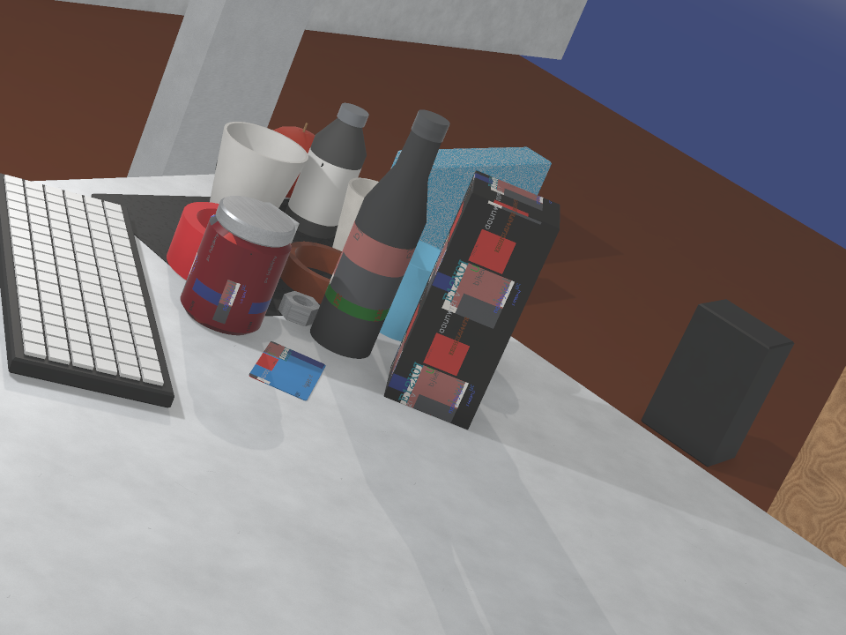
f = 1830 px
Estimate the distance between the camera and the spot at pixel (x=355, y=137). Roughly is fine.
Answer:
about 6 feet
What's the as-the-crow-flies distance from the cup at (x=256, y=164) to the card at (x=287, y=370)? Roughly is fine.
Answer:
about 1 foot
Please report the distance between the lens and the cup at (x=256, y=164). Roughly is fine.
Answer:
about 6 feet
Report the depth value at the spot at pixel (x=17, y=347). Roughly is fine.
Answer:
about 5 feet
